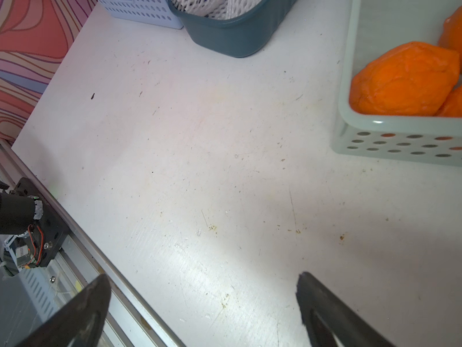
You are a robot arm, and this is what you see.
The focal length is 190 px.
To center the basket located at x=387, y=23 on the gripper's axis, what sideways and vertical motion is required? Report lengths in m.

right 0.205 meters and up 0.131 meters

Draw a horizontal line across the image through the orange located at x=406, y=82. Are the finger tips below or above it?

below

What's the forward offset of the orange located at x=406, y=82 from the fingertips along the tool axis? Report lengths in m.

0.101 meters

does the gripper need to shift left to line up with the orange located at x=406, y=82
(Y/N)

N

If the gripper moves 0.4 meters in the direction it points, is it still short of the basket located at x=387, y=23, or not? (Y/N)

N

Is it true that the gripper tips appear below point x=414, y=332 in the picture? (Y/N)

N

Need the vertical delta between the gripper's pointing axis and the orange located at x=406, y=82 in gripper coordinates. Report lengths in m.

up 0.079 meters

